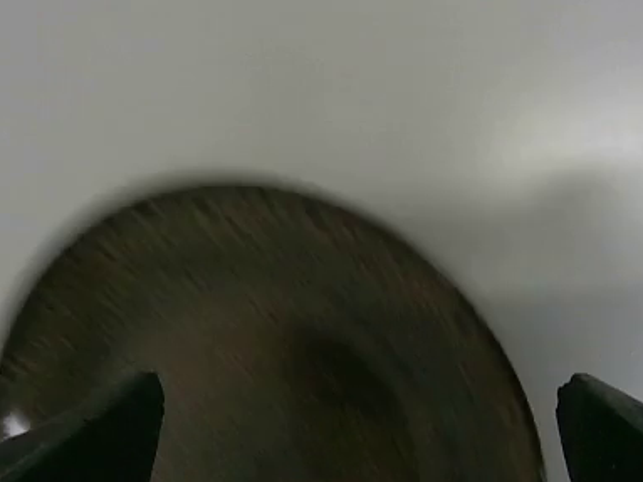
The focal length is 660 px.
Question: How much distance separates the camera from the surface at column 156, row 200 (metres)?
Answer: About 0.282 m

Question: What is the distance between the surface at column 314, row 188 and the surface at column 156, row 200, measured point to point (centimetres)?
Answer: About 6.7 cm

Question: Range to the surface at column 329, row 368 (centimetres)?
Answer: About 26.4 cm

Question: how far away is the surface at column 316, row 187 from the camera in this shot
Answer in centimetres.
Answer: About 26.9 cm

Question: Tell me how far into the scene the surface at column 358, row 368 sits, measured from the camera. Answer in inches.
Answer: About 10.2 in

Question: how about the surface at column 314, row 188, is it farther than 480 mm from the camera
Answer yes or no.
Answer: No

